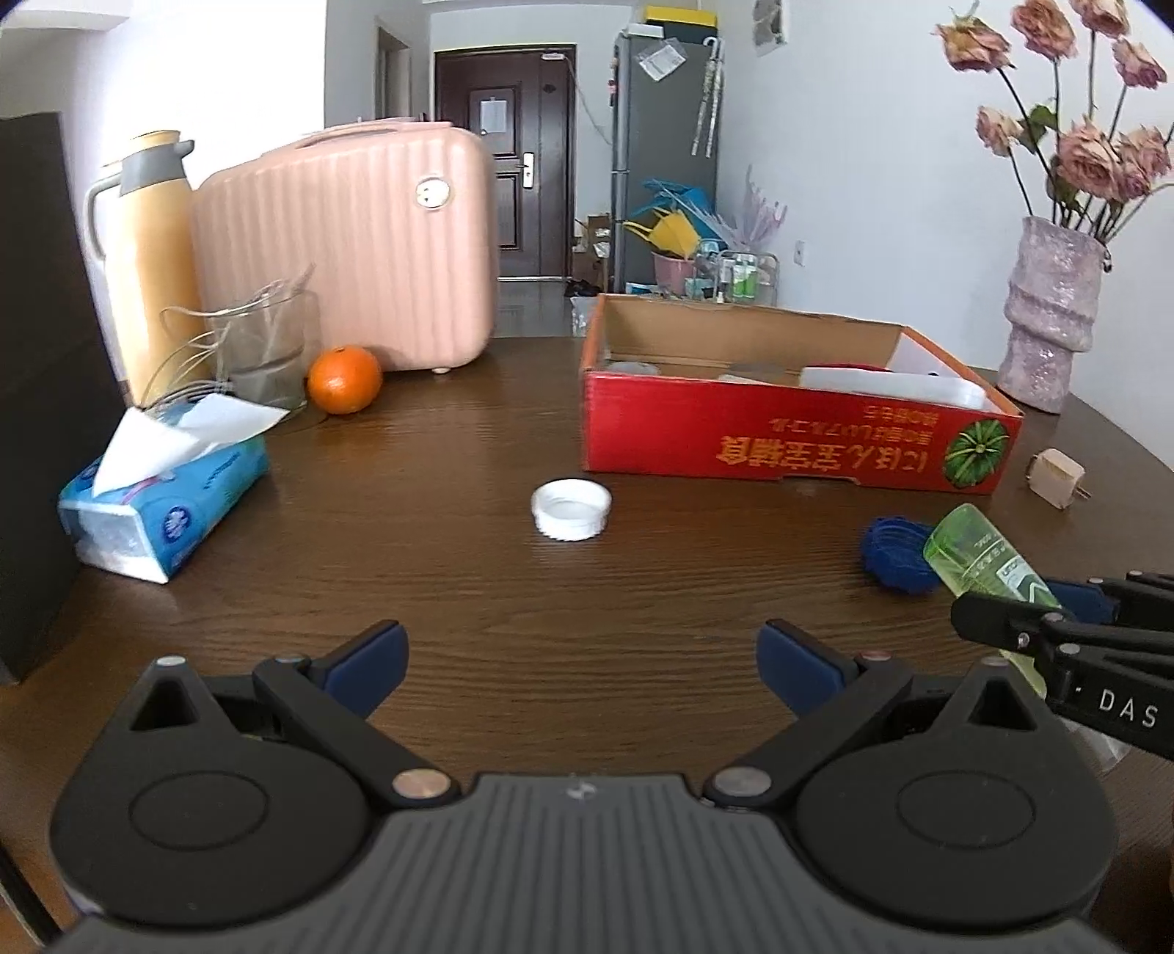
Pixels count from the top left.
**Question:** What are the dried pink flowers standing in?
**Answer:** A textured, pale pinkish vase

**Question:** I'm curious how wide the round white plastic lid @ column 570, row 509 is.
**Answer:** 4.3 cm

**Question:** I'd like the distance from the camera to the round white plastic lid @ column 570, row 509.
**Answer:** 29.9 cm

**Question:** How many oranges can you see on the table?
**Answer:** There is one orange on the table.

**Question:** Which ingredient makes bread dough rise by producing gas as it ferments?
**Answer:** Yeast

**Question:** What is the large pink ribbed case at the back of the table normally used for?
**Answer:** It is normally used for carrying clothes and belongings when travelling.

